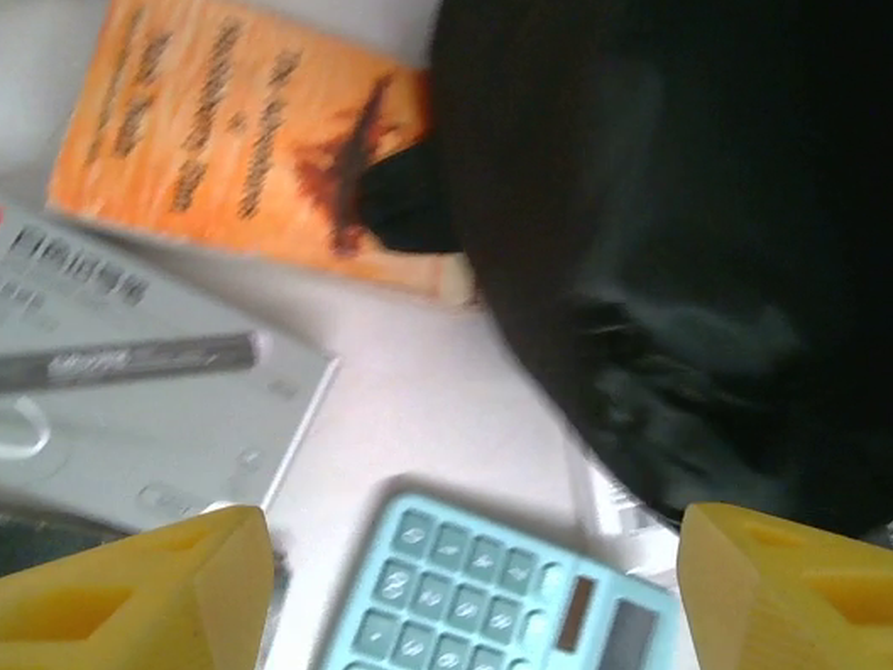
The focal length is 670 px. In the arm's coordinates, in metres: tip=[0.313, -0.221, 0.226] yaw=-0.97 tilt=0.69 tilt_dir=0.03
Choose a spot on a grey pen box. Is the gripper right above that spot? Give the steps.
Grey pen box: at (92, 376)
Where the gripper would land: (290, 434)
Gap right in the image ≈ -0.067 m
Gap up in the image ≈ 0.023 m
Image right, in the arm's axes = (cos(yaw), sin(yaw)) = (cos(-0.97), sin(-0.97)) = (0.565, -0.825)
Image up, in the arm's axes = (-sin(yaw), cos(yaw)) = (0.825, 0.565)
Move = gap right × image right + gap up × image up = -0.067 × (0.565, -0.825) + 0.023 × (0.825, 0.565) = (-0.019, 0.068) m
Target = tip + move = (0.313, -0.221) + (-0.019, 0.068) = (0.294, -0.153) m
Distance to move = √((-0.019)² + 0.068²) = 0.071 m
Lined up (within 0.02 m)? 0.071 ≥ 0.02, so no
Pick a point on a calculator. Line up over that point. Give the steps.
Calculator: at (430, 596)
Where the gripper would land: (290, 434)
Gap right in the image ≈ 0.063 m
Gap up in the image ≈ -0.074 m
Image right, in the arm's axes = (cos(yaw), sin(yaw)) = (cos(-0.97), sin(-0.97)) = (0.565, -0.825)
Image up, in the arm's axes = (-sin(yaw), cos(yaw)) = (0.825, 0.565)
Move = gap right × image right + gap up × image up = 0.063 × (0.565, -0.825) + (-0.074) × (0.825, 0.565) = (-0.025, -0.094) m
Target = tip + move = (0.313, -0.221) + (-0.025, -0.094) = (0.288, -0.315) m
Distance to move = √((-0.025)² + (-0.094)²) = 0.097 m
Lined up to begin with (within 0.02 m)? 0.097 ≥ 0.02, so no
